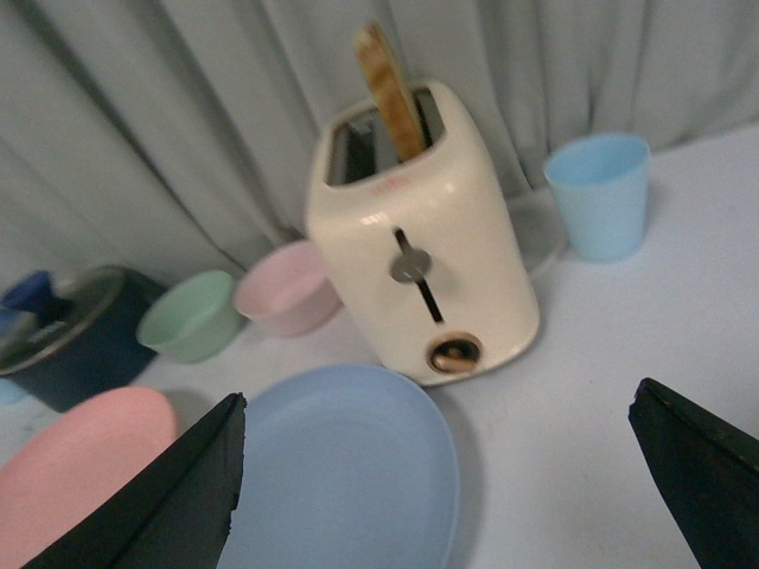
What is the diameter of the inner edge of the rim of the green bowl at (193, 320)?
10.9 centimeters
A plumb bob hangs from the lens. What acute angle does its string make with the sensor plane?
36°
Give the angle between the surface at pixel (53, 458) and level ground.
32°
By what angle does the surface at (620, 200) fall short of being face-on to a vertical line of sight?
84°
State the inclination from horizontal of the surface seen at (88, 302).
4°
